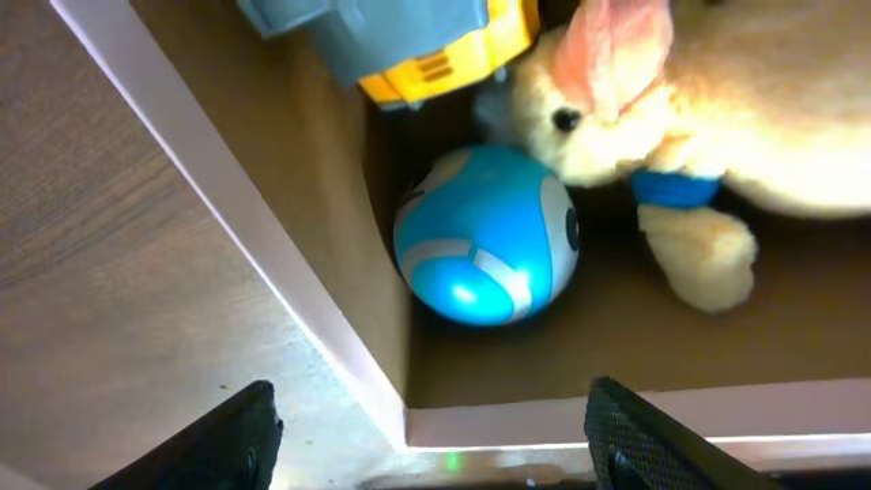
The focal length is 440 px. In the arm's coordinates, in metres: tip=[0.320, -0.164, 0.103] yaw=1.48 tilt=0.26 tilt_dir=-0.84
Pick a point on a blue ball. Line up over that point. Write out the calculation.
Blue ball: at (486, 236)
Going straight down, the gripper lands at: (459, 287)
Gap right in the image ≈ 0.006 m
Gap up in the image ≈ 0.014 m
Image right, in the arm's axes = (cos(yaw), sin(yaw)) = (cos(1.48), sin(1.48)) = (0.091, 0.996)
Image up, in the arm's axes = (-sin(yaw), cos(yaw)) = (-0.996, 0.091)
Move = gap right × image right + gap up × image up = 0.006 × (0.091, 0.996) + 0.014 × (-0.996, 0.091) = (-0.013, 0.007) m
Goal = tip + move = (0.320, -0.164) + (-0.013, 0.007) = (0.307, -0.157) m
Distance to move = √((-0.013)² + 0.007²) = 0.015 m
Lined up to begin with (within 0.02 m)? 0.015 < 0.02, so yes
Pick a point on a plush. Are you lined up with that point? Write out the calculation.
Plush: at (694, 109)
Going straight down, the gripper lands at: (459, 287)
Gap right in the image ≈ 0.054 m
Gap up in the image ≈ 0.046 m
Image right, in the arm's axes = (cos(yaw), sin(yaw)) = (cos(1.48), sin(1.48)) = (0.091, 0.996)
Image up, in the arm's axes = (-sin(yaw), cos(yaw)) = (-0.996, 0.091)
Move = gap right × image right + gap up × image up = 0.054 × (0.091, 0.996) + 0.046 × (-0.996, 0.091) = (-0.041, 0.058) m
Goal = tip + move = (0.320, -0.164) + (-0.041, 0.058) = (0.279, -0.106) m
Distance to move = √((-0.041)² + 0.058²) = 0.071 m
Lined up (within 0.02 m)? 0.071 ≥ 0.02, so no
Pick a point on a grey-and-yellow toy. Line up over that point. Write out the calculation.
Grey-and-yellow toy: at (396, 42)
Going straight down, the gripper lands at: (459, 287)
Gap right in the image ≈ -0.016 m
Gap up in the image ≈ 0.063 m
Image right, in the arm's axes = (cos(yaw), sin(yaw)) = (cos(1.48), sin(1.48)) = (0.091, 0.996)
Image up, in the arm's axes = (-sin(yaw), cos(yaw)) = (-0.996, 0.091)
Move = gap right × image right + gap up × image up = -0.016 × (0.091, 0.996) + 0.063 × (-0.996, 0.091) = (-0.064, -0.010) m
Goal = tip + move = (0.320, -0.164) + (-0.064, -0.010) = (0.256, -0.174) m
Distance to move = √((-0.064)² + (-0.010)²) = 0.065 m
Lined up to begin with (within 0.02 m)? 0.065 ≥ 0.02, so no
